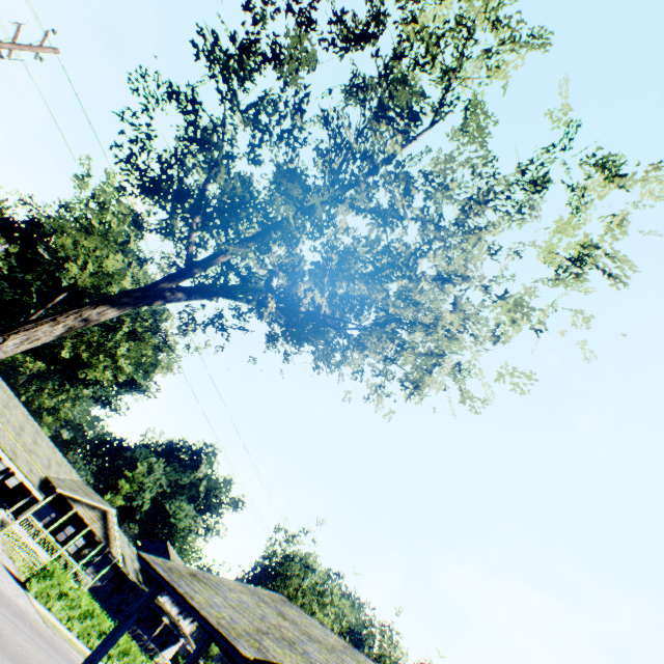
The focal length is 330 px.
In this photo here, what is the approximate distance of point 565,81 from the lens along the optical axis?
805cm

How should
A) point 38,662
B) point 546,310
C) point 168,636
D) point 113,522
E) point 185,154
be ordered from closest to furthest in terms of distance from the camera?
point 185,154 < point 546,310 < point 38,662 < point 113,522 < point 168,636

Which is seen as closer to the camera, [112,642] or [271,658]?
[271,658]

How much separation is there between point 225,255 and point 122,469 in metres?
70.6

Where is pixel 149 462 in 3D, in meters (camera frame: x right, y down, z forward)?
(-35.68, 25.52, 65.06)

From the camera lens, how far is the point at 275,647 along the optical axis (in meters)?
6.54

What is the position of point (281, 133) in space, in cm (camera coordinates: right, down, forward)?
(-112, -441, 736)

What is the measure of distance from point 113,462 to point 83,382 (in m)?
18.1

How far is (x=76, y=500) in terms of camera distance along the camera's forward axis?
31891mm

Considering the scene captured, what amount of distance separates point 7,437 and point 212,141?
39537 millimetres

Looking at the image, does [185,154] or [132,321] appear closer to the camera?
[185,154]

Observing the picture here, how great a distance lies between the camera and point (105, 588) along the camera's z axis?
4025 cm

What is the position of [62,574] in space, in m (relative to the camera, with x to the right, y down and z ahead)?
(-18.73, 16.85, 23.09)

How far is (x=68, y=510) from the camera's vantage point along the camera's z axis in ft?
113

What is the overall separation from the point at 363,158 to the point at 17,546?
42.9 m

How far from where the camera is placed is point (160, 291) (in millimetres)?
7871

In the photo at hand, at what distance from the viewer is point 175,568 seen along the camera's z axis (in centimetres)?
837

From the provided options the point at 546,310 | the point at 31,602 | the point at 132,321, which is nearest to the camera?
the point at 546,310

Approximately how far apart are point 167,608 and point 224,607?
53.6 meters

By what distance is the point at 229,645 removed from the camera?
5.80 meters

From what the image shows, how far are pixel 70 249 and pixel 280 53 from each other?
2908 cm

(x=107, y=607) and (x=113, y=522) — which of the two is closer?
(x=113, y=522)

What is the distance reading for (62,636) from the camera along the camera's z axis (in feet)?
68.2
